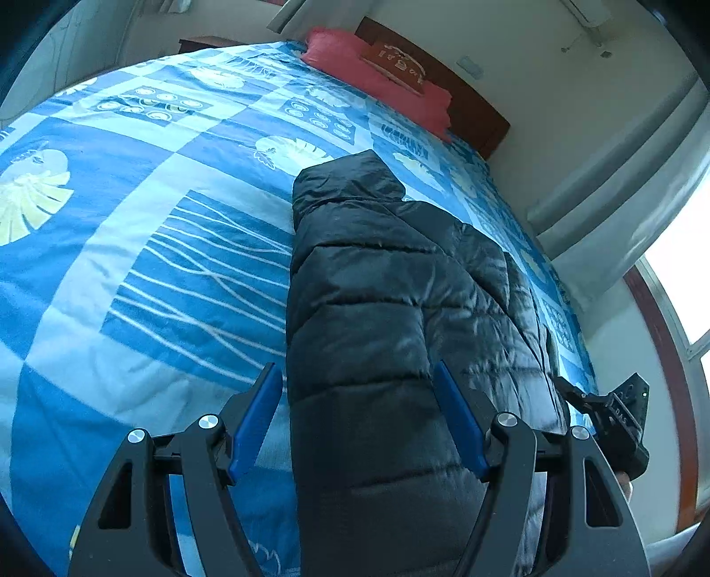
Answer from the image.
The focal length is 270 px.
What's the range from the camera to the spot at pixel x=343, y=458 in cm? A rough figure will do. 9
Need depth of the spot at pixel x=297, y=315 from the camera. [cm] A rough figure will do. 14
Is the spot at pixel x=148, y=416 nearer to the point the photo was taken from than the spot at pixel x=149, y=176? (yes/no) Yes.
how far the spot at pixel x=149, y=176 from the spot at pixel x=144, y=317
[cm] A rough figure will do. 13
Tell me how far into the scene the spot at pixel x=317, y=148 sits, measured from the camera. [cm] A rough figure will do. 34
